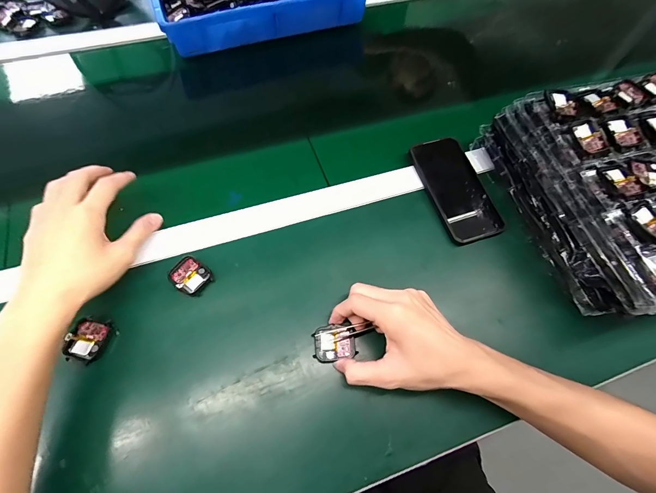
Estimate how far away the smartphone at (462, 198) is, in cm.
45.5
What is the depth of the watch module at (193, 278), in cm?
38.5
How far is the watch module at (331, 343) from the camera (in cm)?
35.9
